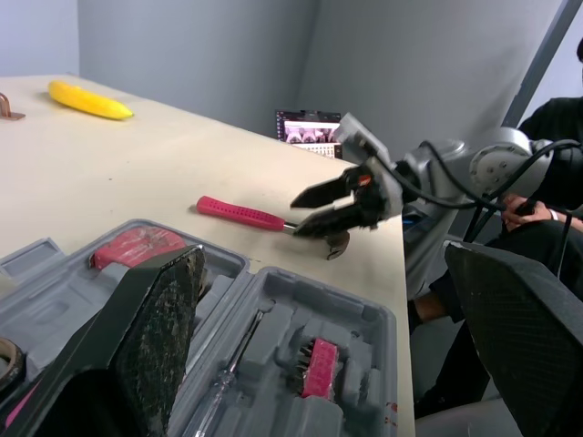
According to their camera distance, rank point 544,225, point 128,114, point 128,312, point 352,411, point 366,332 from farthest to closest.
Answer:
1. point 544,225
2. point 128,114
3. point 366,332
4. point 352,411
5. point 128,312

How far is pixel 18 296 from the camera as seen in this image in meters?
0.22

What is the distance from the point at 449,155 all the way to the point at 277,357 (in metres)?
0.26

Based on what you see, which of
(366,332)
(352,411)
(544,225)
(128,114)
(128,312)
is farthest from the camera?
(544,225)

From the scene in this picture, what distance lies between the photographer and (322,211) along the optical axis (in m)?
0.38

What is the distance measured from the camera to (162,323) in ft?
0.24

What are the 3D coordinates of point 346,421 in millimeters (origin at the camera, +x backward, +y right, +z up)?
(-201, 29, -113)

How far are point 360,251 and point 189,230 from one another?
185mm

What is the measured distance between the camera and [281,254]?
1.175ft

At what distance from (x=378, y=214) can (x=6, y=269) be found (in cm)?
28.9

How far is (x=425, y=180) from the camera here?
0.36m

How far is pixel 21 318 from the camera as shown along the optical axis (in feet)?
0.69

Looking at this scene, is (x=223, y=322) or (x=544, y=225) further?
(x=544, y=225)

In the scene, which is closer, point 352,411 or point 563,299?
point 563,299

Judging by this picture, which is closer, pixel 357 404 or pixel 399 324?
pixel 357 404

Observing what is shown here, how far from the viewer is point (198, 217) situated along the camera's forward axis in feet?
1.26

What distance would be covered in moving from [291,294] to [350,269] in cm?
9.6

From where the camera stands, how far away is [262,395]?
8.15 inches

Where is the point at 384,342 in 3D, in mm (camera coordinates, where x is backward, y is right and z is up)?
(-258, 65, -88)

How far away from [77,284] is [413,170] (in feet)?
1.00

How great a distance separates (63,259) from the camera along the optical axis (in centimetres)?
24.8

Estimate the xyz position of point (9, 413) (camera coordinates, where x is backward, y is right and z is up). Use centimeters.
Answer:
(-16.3, -13.1, -8.8)

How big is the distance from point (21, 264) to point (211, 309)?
0.13 meters
